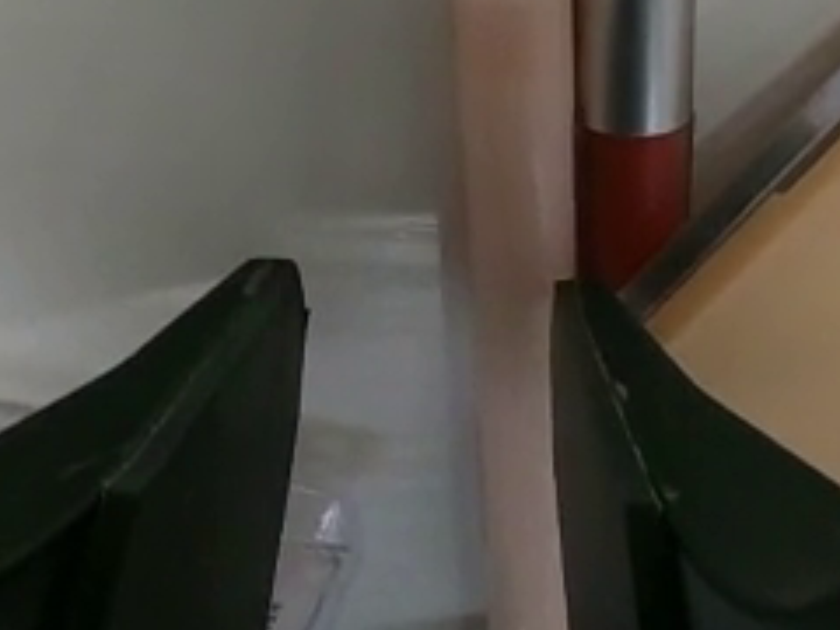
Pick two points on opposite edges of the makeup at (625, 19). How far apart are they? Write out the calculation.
True size ≈ 1.3 cm
Edge pixels: (579, 19), (691, 19)
Size in pixels = 691 - 579 = 112 px
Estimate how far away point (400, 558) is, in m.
0.182
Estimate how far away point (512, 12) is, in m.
0.148
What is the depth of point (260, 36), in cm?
14.7
